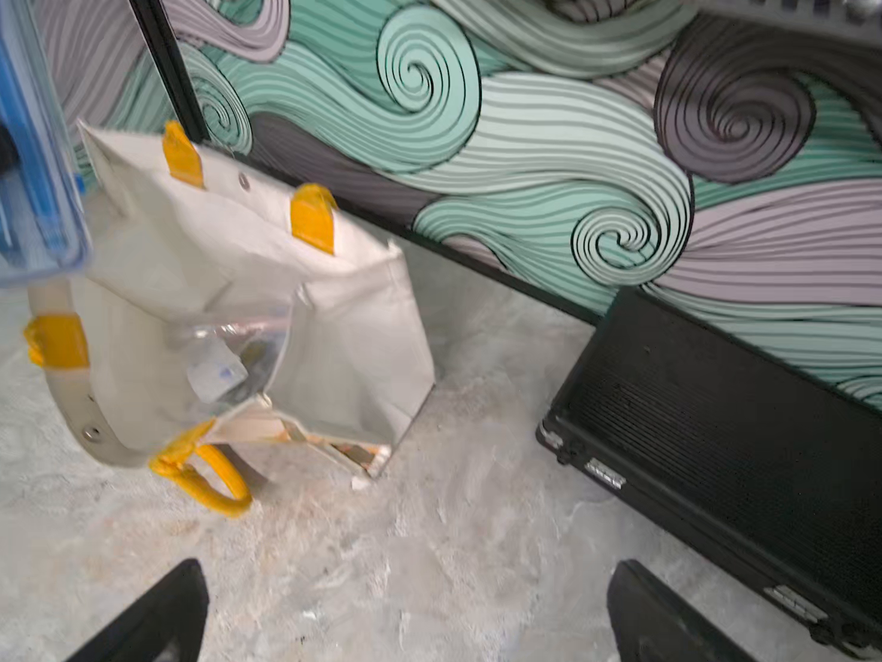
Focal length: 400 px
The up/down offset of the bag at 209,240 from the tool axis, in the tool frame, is 0.8 cm up.
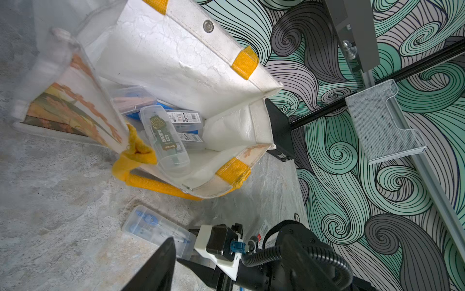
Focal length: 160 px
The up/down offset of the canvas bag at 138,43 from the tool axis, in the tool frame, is 10.6 cm up.
